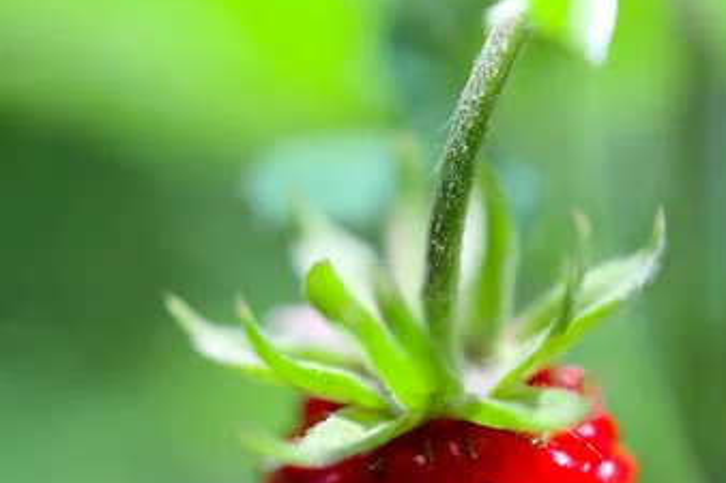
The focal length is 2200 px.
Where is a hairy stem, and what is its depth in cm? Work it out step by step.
Pixel: (467, 168)
Endpoints: (432, 335), (505, 1)
Size in pixels = √((505 - 432)² + (335 - 1)²) = 342 px
Physical size ≈ 1.1 cm
Depth = focal length × physical size / size in pixels = 2200 × 1.1 / 342 = 7.1 cm
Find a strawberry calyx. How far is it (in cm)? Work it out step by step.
Pixel: (426, 301)
Endpoints: (250, 443), (662, 215)
Size in pixels = √((662 - 250)² + (443 - 215)²) = 471 px
Physical size ≈ 1.7 cm
Depth = focal length × physical size / size in pixels = 2200 × 1.7 / 471 = 7.9 cm
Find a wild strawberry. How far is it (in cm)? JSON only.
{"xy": [447, 458], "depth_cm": 7.8}
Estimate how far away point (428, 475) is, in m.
0.077
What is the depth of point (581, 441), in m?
0.080
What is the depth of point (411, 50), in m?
0.111
